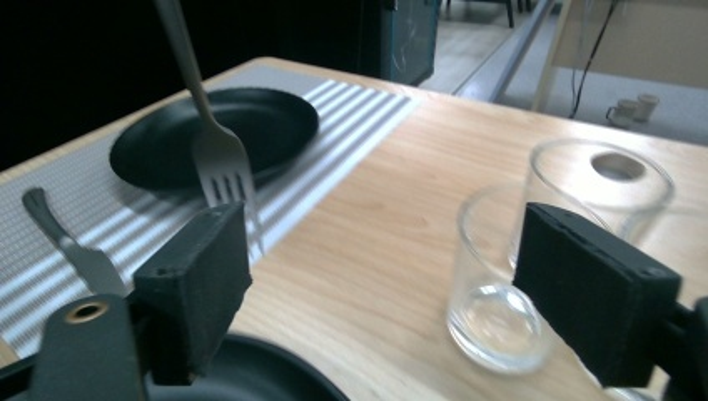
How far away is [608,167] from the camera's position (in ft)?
0.764

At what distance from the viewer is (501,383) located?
0.203 meters

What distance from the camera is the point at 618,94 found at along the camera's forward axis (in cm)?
192.3

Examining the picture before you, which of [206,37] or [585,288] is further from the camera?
[206,37]

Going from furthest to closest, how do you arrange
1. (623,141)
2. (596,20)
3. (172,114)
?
(596,20) > (172,114) > (623,141)

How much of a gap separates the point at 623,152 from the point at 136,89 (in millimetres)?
1268

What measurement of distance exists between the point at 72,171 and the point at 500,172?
17.38 inches

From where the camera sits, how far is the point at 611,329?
0.067m

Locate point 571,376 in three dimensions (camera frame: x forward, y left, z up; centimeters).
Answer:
(20.4, -12.4, -10.0)

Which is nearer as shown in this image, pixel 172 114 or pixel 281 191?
pixel 281 191

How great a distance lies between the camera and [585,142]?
23.9 cm

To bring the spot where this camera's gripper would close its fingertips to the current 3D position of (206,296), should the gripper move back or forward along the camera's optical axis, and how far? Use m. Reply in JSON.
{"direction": "back", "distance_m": 0.040}

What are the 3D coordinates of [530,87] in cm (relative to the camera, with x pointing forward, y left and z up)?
(202.4, -99.5, 63.1)

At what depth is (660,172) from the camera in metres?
0.208

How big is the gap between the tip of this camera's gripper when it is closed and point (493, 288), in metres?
0.086

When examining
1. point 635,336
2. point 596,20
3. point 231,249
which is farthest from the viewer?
point 596,20

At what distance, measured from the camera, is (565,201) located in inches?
7.72

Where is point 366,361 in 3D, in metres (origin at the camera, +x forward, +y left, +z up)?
(0.216, -0.008, -0.096)

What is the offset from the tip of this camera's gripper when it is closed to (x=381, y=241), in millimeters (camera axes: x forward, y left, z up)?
(177, -14, -26)

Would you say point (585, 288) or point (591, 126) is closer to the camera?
point (585, 288)

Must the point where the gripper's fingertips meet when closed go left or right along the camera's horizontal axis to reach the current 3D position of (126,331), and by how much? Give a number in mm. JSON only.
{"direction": "left", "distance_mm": 43}

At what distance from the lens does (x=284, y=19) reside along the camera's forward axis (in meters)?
1.434

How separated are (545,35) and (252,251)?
310.4 centimetres

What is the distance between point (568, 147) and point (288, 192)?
0.229m

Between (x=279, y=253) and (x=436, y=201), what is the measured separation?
0.472 ft

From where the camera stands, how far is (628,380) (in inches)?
2.65

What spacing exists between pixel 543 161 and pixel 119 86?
47.77 inches
